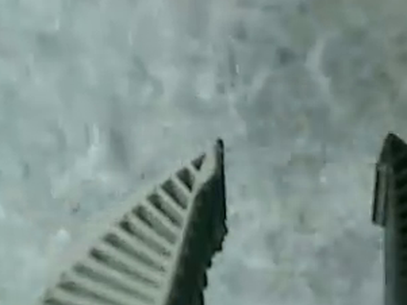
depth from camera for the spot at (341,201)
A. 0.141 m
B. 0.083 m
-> A. 0.141 m
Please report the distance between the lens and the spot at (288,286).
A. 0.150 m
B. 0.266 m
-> A. 0.150 m
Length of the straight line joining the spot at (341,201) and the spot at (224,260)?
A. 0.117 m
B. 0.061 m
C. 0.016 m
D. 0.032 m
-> D. 0.032 m
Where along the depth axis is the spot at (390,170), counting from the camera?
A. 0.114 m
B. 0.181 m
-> A. 0.114 m
